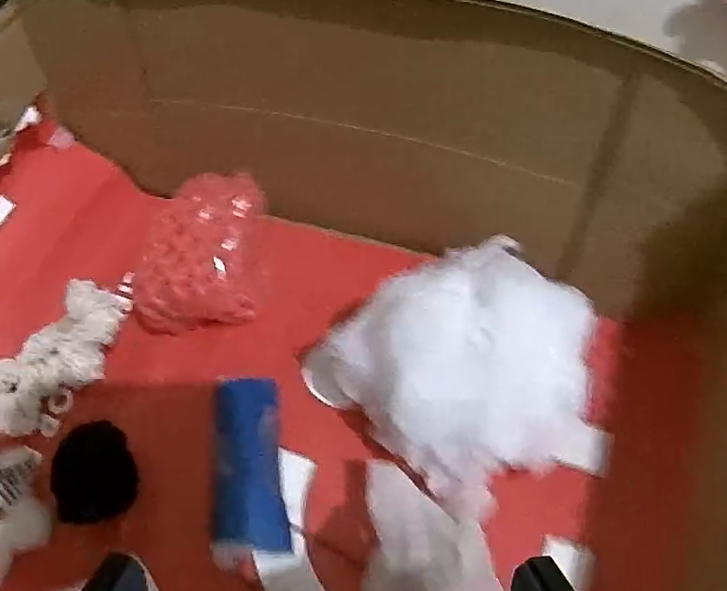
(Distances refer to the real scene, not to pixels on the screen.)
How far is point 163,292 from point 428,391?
0.12 metres

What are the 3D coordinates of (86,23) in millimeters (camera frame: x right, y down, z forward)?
(-123, -134, 229)

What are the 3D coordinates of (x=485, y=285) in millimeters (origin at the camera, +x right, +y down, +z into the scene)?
(41, -4, 196)

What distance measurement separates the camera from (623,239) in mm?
234

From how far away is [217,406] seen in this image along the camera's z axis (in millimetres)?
223

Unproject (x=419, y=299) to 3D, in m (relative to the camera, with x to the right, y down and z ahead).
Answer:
(0.018, 0.001, 0.191)

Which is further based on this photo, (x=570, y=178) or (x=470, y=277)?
(x=570, y=178)

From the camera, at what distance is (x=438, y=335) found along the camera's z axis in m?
0.19

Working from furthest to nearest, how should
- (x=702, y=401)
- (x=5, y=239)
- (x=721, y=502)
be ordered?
(x=5, y=239), (x=702, y=401), (x=721, y=502)

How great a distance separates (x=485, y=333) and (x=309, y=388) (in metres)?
0.09

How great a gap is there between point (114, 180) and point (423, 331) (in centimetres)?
21.0

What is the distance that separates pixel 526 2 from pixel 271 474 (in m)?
1.02

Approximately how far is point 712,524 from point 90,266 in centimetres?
30.6

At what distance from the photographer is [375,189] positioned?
0.27 meters

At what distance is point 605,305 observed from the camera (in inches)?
10.46

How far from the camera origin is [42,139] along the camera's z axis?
27.9 cm

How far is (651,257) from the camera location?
235 mm

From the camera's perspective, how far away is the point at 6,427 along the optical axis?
0.22 metres

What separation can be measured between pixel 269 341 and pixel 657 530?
0.18 meters

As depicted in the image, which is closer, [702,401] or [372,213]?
[702,401]

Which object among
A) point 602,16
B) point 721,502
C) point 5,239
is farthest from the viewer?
point 602,16

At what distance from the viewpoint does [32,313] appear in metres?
0.26

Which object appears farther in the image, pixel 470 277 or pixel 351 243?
pixel 351 243
